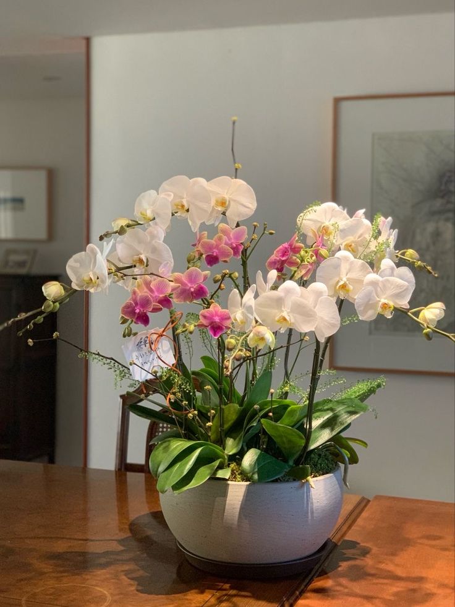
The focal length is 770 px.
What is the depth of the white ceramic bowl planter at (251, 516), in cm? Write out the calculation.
Edges: (164, 520), (342, 503)
True span ≈ 29.1 cm
Apparent span = √((342 − 164)² + (520 − 503)²) = 179 px
Depth = focal length × true span / apparent span = 770 × 29.1 / 179 = 125.2 cm
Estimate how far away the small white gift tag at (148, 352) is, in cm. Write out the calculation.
Edges: (126, 361), (171, 346)
True span ≈ 7.9 cm
Apparent span = √((171 − 126)² + (361 − 346)²) = 47 px
Depth = focal length × true span / apparent span = 770 × 7.9 / 47 = 129.4 cm
